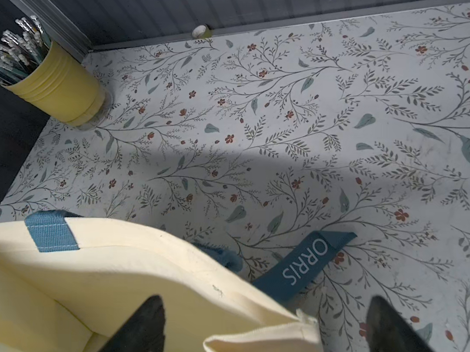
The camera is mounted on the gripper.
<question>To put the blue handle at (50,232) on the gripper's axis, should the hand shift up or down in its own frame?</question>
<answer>down</answer>
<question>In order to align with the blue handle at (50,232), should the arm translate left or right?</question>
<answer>left</answer>
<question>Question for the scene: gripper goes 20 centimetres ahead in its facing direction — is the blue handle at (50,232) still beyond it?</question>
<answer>no</answer>
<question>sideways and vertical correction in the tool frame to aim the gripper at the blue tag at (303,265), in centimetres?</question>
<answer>4.2 to the right; 19.3 down</answer>
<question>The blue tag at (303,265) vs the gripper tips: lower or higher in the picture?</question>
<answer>higher</answer>
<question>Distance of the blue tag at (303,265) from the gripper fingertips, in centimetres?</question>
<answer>27.8</answer>
